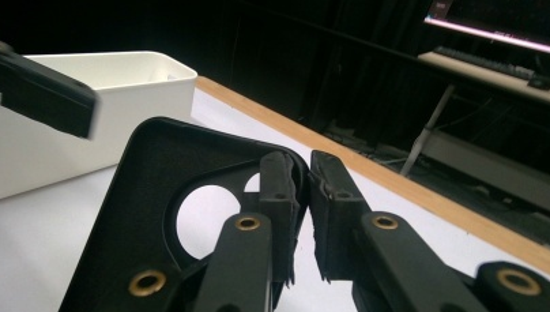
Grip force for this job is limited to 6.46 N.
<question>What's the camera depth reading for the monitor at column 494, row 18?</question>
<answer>1270 mm</answer>
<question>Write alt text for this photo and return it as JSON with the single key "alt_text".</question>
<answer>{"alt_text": "Wrist-camera view of black gripper fingers at the edge of a flat black item with rounded corners and a cutout, above a white tabletop with an open-topped container behind."}</answer>
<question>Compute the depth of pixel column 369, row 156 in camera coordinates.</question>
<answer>1994 mm</answer>
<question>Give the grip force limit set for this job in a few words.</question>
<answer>6.46 N at most</answer>
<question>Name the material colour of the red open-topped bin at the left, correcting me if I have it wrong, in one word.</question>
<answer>White</answer>
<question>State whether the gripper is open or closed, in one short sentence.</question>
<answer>The gripper is nearly closed, with only a narrow gap between its fingertips.</answer>
